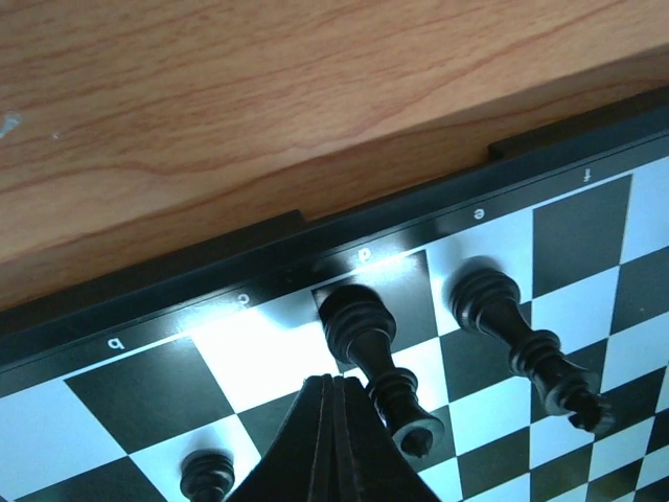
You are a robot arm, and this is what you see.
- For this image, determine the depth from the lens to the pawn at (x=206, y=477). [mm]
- Looks like 118 mm.
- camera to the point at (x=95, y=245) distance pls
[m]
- It's roughly 0.10 m from the lens.
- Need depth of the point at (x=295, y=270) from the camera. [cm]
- Roughly 10 cm from the viewpoint.
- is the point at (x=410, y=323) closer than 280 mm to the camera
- Yes.
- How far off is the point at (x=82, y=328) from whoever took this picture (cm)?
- It's roughly 9 cm from the lens.
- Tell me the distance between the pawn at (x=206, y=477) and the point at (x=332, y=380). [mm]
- Close to 62 mm.
